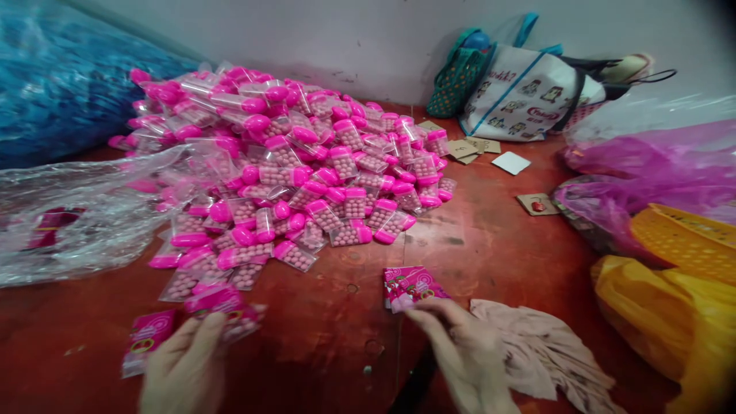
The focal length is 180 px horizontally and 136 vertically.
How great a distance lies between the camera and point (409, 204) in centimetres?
34.1

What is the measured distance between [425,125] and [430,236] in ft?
1.415

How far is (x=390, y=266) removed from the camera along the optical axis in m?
0.303

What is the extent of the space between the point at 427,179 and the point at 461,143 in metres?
0.232

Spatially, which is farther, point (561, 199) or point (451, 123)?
point (451, 123)

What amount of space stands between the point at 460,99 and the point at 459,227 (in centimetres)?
47.6

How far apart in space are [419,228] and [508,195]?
9.67 inches

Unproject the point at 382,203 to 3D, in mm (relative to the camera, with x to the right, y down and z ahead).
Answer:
(19, -5, 330)

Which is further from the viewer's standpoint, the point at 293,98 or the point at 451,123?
the point at 451,123

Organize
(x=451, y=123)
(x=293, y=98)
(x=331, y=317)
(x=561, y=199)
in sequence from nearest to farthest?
(x=331, y=317)
(x=293, y=98)
(x=561, y=199)
(x=451, y=123)

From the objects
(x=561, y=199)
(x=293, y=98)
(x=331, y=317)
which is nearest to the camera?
(x=331, y=317)

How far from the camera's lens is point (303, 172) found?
11.12 inches

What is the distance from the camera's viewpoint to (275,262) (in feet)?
0.948

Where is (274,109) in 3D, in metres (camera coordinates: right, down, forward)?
(-0.162, -0.211, 0.300)

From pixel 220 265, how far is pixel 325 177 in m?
0.223

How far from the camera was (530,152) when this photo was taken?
50.2cm

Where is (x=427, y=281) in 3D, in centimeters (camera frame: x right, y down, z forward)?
(8.6, 15.5, 28.0)

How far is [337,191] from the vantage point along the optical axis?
313 mm

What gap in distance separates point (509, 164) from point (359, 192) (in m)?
0.403

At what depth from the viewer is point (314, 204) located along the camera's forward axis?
0.980 ft

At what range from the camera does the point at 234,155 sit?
0.285 meters

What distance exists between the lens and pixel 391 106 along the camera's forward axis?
58.2 cm

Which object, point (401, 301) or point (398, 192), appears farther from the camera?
point (398, 192)
